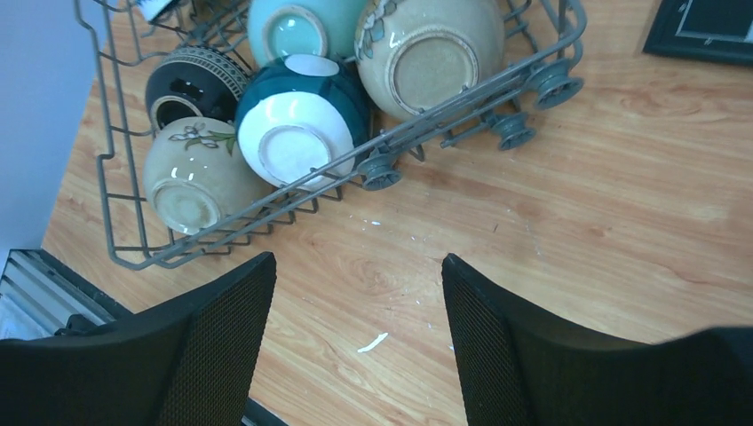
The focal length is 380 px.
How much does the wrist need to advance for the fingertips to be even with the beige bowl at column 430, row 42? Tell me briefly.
Approximately 0.152 m.
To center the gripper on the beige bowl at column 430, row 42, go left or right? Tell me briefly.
I'm going with right.
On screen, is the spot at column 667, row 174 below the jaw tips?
No.
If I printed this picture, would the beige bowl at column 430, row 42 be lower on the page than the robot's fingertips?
No.
